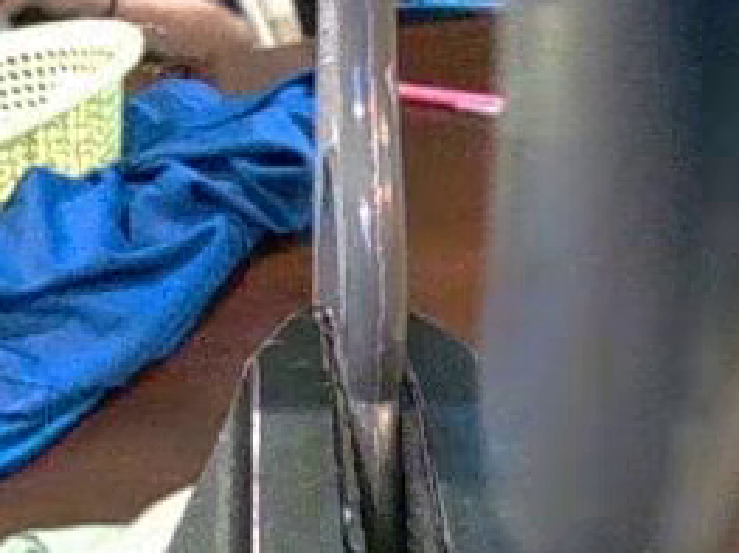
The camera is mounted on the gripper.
How far does the spot at (x=549, y=481) lie from the point of view of this shot? About 81 mm.
How far does the spot at (x=695, y=60) lie from the point of view of this shot? About 80 mm.
How far does the spot at (x=644, y=245) lie from the point of view of this shot? About 83 mm.
